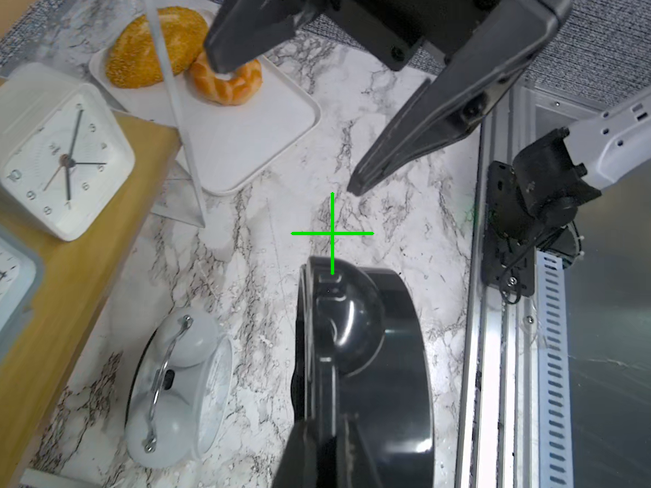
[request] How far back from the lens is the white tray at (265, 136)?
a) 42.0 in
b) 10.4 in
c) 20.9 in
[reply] c) 20.9 in
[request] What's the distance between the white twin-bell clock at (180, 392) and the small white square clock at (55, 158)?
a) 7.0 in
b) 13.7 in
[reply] a) 7.0 in
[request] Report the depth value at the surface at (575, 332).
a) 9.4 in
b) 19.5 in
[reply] b) 19.5 in
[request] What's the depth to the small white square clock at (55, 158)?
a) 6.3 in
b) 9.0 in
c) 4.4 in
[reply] b) 9.0 in
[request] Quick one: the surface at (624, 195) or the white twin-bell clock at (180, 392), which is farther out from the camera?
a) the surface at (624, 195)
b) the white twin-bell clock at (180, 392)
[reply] a) the surface at (624, 195)
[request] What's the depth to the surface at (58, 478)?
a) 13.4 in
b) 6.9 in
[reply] a) 13.4 in
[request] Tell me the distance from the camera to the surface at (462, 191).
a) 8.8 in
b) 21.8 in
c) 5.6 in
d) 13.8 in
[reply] b) 21.8 in
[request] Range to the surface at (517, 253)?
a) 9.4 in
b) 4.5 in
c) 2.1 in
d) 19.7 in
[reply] d) 19.7 in
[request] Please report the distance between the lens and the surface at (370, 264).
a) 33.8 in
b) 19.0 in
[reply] b) 19.0 in
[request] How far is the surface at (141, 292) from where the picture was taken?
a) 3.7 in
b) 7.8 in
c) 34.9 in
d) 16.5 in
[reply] d) 16.5 in
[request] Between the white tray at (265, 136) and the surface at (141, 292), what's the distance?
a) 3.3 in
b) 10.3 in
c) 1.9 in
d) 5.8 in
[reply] b) 10.3 in
